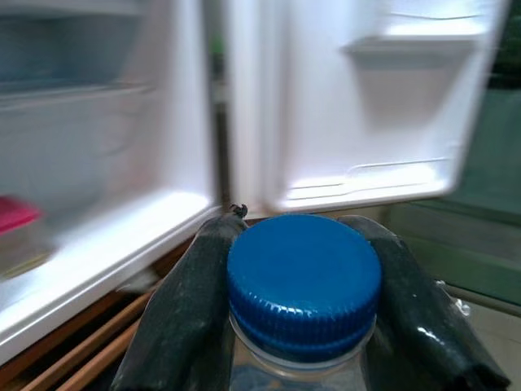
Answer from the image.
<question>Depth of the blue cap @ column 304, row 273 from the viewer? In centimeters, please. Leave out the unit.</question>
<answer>6.3</answer>
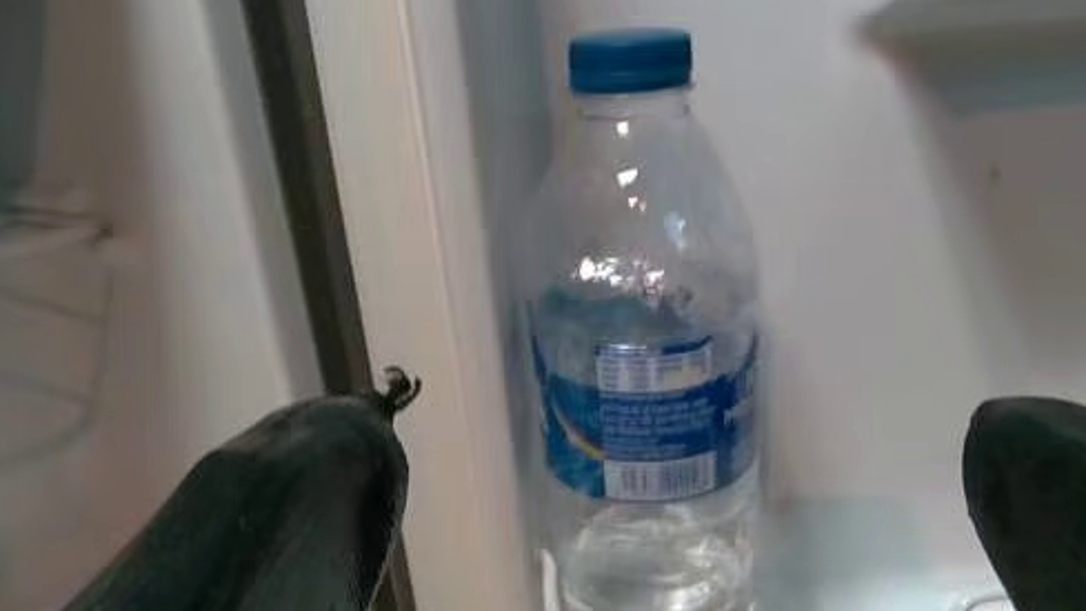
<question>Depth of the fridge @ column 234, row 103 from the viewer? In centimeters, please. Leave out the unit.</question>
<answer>31.5</answer>
